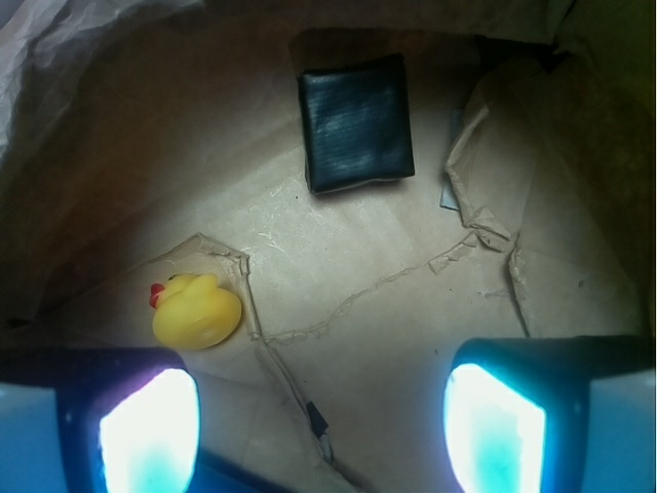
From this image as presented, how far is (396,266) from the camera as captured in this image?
14.9 cm

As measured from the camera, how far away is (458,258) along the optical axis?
149 mm

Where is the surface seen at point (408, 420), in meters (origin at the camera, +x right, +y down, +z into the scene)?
(0.041, 0.073, 0.144)

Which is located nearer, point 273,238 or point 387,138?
point 387,138

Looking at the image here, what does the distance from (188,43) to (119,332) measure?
0.118 m

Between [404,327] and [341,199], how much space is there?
0.062 metres

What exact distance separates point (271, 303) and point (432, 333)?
0.235ft

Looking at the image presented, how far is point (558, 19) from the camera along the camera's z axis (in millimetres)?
85

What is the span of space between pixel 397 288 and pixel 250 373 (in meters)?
0.073

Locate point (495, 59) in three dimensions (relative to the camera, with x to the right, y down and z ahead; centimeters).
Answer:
(8.1, -8.5, 14.2)

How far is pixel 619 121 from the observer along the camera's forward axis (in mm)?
129

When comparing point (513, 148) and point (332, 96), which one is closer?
point (332, 96)

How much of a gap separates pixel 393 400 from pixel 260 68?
0.480 feet

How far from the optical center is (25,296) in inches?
4.79

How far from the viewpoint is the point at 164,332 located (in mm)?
128

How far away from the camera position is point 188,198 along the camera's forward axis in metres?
0.146

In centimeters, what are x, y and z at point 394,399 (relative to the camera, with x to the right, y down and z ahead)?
(3.6, 6.4, 14.5)

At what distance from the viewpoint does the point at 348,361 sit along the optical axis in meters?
0.146

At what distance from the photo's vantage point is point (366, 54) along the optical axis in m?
0.132

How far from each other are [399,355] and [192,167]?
120mm
